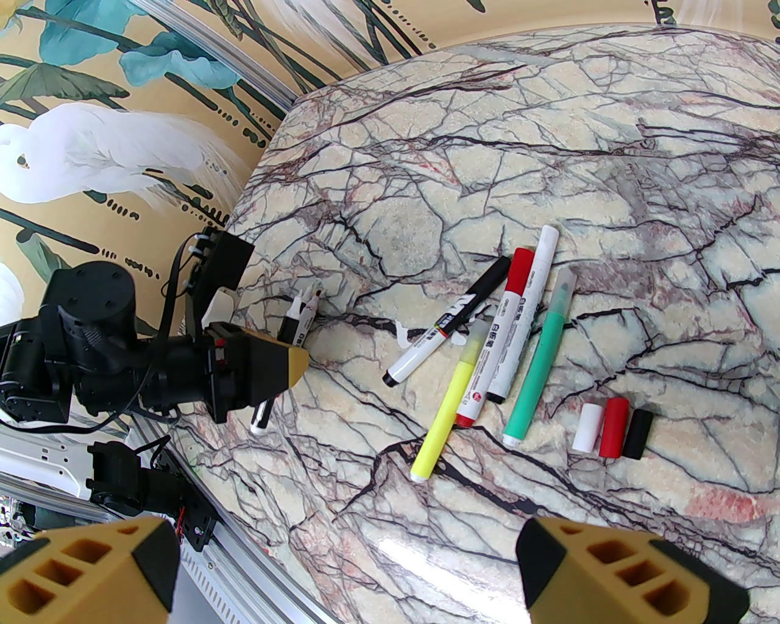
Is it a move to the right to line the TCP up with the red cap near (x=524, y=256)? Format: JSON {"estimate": true}
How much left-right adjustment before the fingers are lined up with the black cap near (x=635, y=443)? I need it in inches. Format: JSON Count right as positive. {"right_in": 6.8}
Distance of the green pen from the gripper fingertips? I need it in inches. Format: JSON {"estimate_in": 8.6}
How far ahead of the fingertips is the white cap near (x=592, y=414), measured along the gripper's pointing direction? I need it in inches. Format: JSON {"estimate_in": 4.3}
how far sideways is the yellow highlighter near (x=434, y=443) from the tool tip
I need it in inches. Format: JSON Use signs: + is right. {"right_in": 2.3}
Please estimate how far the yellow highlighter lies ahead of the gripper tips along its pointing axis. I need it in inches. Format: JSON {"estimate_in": 6.2}
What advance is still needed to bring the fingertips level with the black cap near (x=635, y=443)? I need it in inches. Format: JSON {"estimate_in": 3.1}
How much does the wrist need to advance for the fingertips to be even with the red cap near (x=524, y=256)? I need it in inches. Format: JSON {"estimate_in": 8.9}
